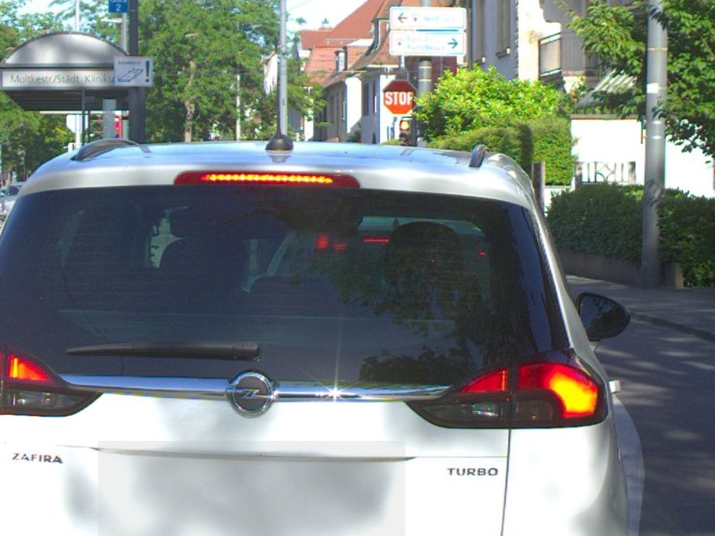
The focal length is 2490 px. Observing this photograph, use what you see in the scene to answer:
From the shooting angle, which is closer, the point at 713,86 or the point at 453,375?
the point at 453,375

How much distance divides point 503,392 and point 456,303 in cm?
26

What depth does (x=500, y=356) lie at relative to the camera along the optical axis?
19.3 ft

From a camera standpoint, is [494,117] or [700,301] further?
[494,117]

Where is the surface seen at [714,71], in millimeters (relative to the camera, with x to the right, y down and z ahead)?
(4980, -2730, 34977)

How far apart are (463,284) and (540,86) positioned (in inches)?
2129

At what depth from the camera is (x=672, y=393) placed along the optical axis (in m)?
18.8

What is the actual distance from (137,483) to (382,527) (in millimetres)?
616

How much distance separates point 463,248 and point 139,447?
2.94 ft

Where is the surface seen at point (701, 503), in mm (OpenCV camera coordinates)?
(1705, 1161, 12461)

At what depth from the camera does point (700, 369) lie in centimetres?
2114

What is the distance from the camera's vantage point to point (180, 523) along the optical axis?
5968 mm

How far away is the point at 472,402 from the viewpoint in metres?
5.86

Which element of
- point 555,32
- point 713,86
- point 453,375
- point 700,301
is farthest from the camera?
point 555,32

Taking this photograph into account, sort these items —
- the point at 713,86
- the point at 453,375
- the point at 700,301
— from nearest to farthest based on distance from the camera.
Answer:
1. the point at 453,375
2. the point at 700,301
3. the point at 713,86

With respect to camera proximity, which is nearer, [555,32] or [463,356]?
[463,356]

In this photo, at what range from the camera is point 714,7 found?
114 ft

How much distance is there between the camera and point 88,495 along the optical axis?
586 centimetres

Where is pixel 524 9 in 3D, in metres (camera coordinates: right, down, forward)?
(4.69, -7.24, 70.37)

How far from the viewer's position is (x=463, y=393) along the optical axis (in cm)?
590

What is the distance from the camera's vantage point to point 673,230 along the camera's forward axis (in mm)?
34741

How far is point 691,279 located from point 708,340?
955 centimetres

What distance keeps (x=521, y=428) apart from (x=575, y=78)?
2359 inches
